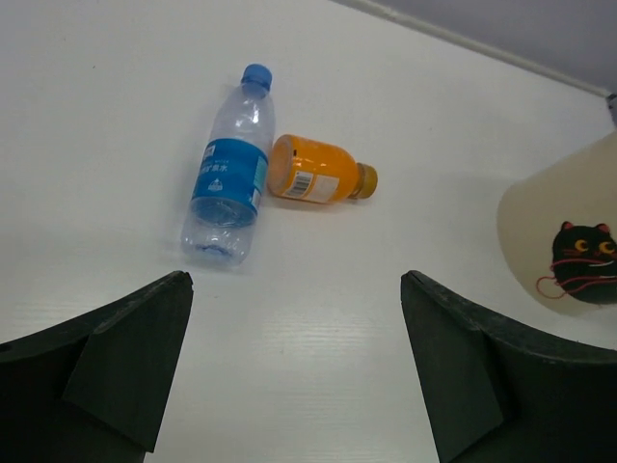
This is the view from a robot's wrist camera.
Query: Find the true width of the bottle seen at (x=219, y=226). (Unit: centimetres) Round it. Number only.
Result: 6
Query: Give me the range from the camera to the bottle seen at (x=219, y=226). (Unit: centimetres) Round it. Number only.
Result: 33
